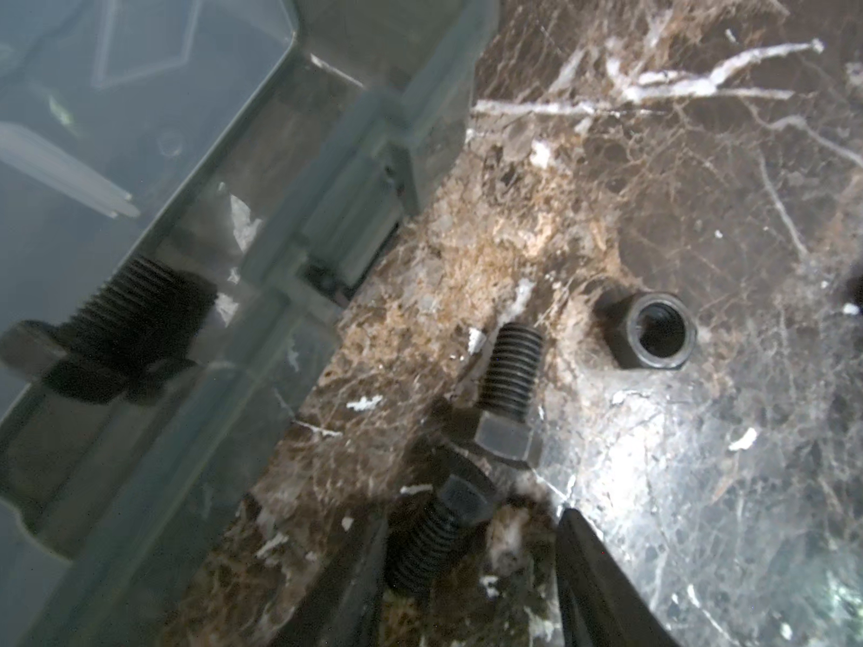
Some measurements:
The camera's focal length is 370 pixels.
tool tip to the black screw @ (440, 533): 1.1 cm
